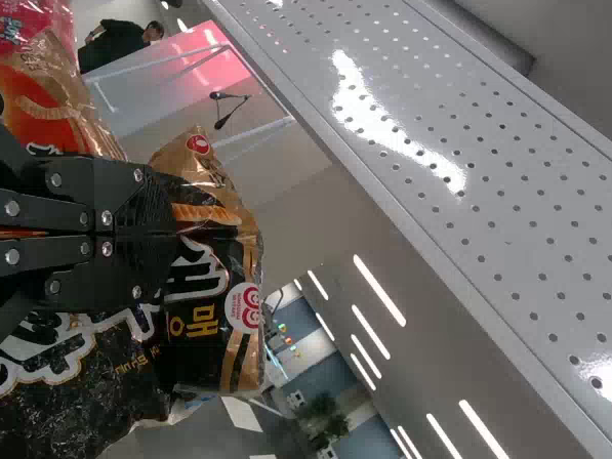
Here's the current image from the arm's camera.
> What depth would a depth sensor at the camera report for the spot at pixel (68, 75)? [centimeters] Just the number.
31.7
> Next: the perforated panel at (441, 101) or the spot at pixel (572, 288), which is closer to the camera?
spot at pixel (572, 288)
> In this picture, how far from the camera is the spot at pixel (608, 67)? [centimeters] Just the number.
144.5
